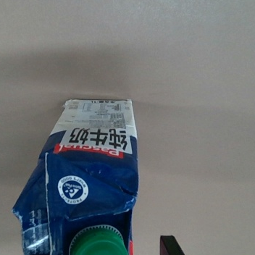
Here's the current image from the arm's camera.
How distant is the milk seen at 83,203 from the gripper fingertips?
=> about 2.7 centimetres
